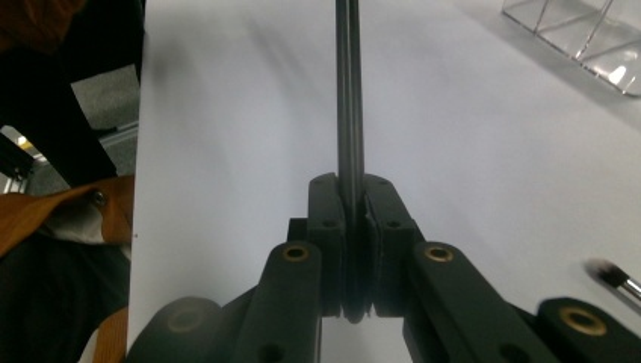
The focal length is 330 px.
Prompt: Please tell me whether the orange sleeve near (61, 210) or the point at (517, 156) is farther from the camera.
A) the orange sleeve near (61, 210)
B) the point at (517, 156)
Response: A

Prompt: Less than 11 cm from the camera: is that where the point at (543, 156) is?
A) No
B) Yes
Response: A

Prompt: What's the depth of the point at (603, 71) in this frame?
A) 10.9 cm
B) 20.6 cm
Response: B

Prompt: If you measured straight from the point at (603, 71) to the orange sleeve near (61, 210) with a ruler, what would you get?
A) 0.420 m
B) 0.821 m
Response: A

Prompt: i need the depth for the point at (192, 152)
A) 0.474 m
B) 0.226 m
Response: B

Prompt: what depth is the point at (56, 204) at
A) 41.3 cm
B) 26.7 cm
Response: B

